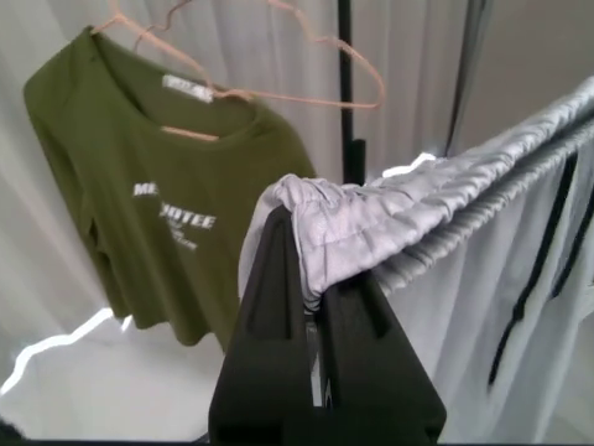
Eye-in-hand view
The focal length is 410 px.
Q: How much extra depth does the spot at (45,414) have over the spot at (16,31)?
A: Approximately 0.29 metres.
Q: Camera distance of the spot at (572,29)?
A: Estimated at 1.26 metres.
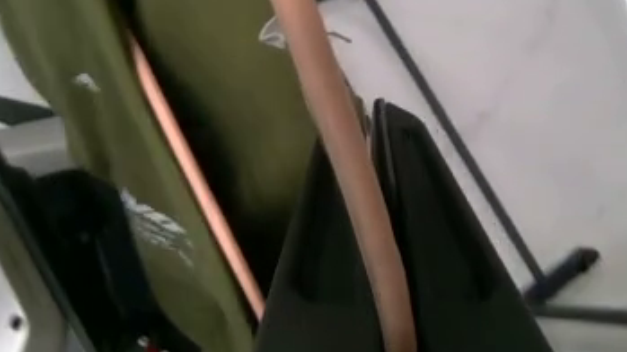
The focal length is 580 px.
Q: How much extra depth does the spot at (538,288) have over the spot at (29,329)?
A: Approximately 0.78 metres.
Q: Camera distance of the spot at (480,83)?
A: Estimated at 1.18 metres.
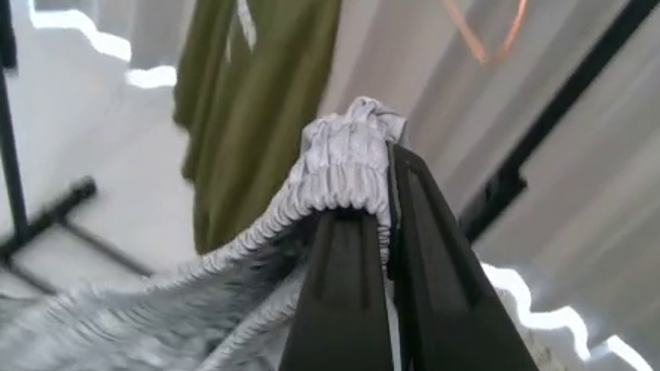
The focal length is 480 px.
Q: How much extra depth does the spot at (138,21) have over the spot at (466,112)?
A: Approximately 0.25 metres.
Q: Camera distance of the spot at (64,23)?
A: Estimated at 1.56 metres.
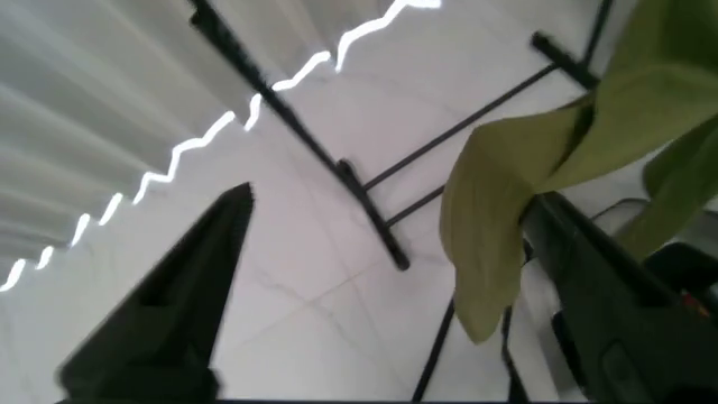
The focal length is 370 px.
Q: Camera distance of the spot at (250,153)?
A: Estimated at 1.35 metres.
